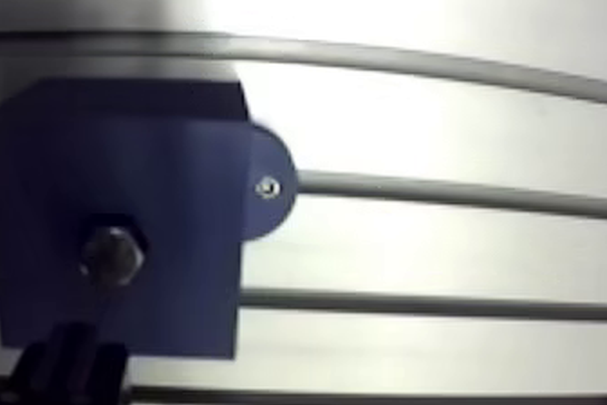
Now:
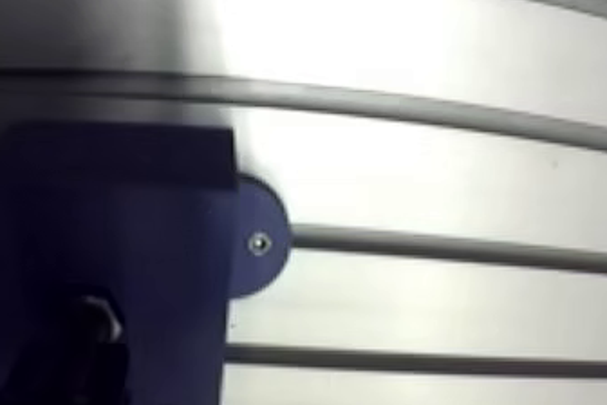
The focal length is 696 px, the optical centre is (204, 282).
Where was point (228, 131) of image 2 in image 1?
[237, 83]
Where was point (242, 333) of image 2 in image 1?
[254, 277]
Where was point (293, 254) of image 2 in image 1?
[299, 198]
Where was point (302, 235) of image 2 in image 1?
[307, 181]
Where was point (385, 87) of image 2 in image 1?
[380, 42]
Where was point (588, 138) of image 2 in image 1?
[571, 89]
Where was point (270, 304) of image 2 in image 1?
[278, 248]
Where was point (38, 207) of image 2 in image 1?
[69, 141]
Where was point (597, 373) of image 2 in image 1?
[591, 317]
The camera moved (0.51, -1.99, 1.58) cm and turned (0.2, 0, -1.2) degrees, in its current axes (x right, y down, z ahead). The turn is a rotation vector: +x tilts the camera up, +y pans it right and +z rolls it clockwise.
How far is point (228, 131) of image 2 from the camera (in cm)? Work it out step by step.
In image 1: (237, 83)
Lens distortion: too large to triangulate
Depth by eye: about 22.4 cm
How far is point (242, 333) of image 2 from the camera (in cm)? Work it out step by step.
In image 1: (254, 277)
Lens distortion: small
Corrected for the turn = (254, 277) rotated by (-0.2, 0, 1.2) degrees = (254, 280)
Parallax in y = 280 - 333 = -53 px
Pixels from centre = 280 - 282 = -2 px
Depth = (focal length * move down - pixels from centre * move ahead) / parallax = (696 * (-1.99) - (-2) * 1.58) / (-53) = (-1385.04 - (-3.16)) / (-53) = -1381.88 / (-53) = 26.1 cm
